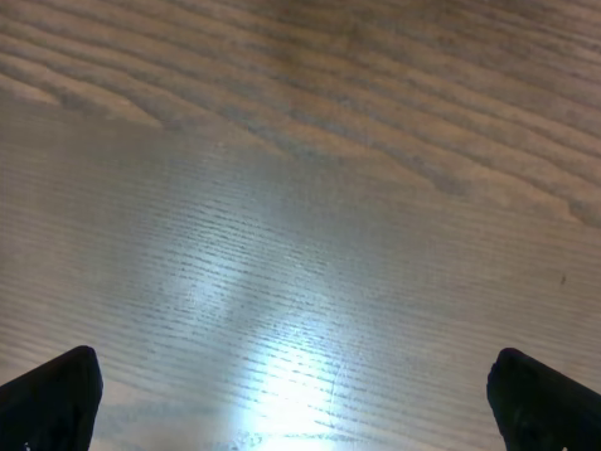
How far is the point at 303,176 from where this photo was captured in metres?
0.239

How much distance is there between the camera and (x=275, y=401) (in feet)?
0.915

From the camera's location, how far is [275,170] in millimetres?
238

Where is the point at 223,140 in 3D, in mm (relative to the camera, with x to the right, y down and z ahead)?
(-44, -49, 234)

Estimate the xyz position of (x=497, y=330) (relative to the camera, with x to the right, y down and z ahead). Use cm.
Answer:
(12.5, 6.7, 26.2)

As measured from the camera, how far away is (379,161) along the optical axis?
0.774 ft

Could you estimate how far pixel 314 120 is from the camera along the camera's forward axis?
0.230 m

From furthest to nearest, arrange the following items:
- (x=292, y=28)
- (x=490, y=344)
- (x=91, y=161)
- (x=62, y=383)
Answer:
1. (x=490, y=344)
2. (x=91, y=161)
3. (x=292, y=28)
4. (x=62, y=383)

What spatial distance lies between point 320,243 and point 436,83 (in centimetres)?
11.1

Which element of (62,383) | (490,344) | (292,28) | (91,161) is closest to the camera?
(62,383)

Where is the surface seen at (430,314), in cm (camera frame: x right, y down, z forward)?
(8.2, 5.6, 26.0)

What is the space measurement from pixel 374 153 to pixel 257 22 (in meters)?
0.096

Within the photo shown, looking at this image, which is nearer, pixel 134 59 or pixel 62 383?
pixel 62 383

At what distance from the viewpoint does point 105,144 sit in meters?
0.236

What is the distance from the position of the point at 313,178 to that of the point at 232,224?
0.056 m

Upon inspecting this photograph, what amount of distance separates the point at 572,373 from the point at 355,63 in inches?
9.48

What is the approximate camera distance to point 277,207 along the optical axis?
0.244 meters

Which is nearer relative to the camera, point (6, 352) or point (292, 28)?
point (292, 28)

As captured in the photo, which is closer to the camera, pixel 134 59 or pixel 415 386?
pixel 134 59

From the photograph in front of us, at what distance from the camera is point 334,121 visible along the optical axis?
0.756 ft

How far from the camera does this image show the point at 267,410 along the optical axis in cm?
28.1

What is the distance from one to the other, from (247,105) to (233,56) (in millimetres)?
27

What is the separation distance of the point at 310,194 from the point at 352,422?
16.2 cm
